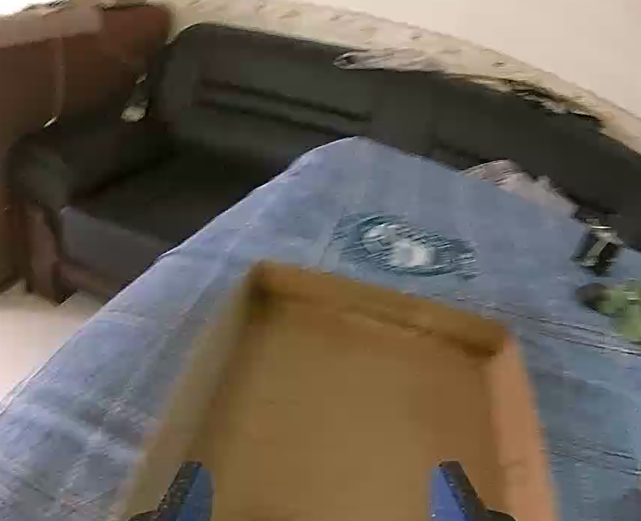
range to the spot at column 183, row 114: 1496 millimeters.
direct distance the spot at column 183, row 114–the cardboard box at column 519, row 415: 1497 millimeters.
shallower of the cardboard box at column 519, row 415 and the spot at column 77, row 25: The cardboard box at column 519, row 415.
